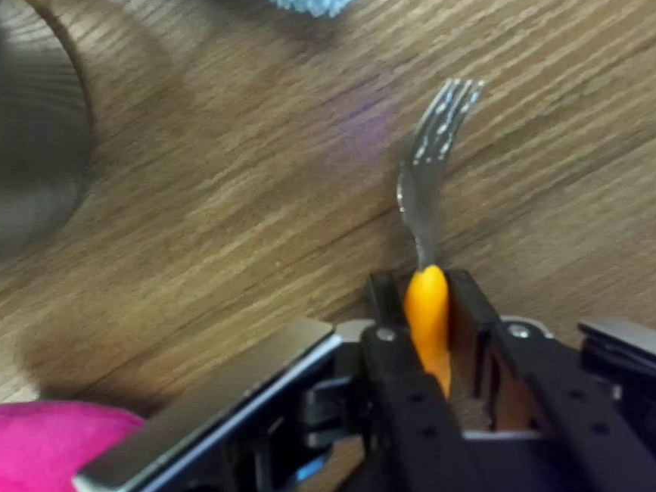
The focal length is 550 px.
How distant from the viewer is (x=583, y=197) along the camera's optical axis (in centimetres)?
17.4

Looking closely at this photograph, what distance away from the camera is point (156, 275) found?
184 mm

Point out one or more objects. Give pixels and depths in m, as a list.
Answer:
- fork [429,304]: 0.153 m

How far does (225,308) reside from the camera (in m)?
0.187

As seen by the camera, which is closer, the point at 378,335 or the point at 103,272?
the point at 378,335

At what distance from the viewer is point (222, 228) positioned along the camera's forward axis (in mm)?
179

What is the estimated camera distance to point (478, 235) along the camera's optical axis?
0.585 ft

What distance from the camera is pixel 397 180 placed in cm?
17.3

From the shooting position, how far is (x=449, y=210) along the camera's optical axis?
0.176m

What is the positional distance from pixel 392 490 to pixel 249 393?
3.3 centimetres

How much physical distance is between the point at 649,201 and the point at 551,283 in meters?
0.039

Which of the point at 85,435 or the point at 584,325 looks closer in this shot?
the point at 584,325

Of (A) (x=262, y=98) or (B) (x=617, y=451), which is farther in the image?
(A) (x=262, y=98)

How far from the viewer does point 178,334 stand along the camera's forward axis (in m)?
0.190

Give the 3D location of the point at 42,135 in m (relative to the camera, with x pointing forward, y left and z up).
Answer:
(0.135, 0.069, 0.027)

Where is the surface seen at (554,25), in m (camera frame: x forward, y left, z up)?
(0.160, -0.065, 0.064)

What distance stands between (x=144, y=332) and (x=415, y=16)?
133 millimetres

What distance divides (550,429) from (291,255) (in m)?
0.107
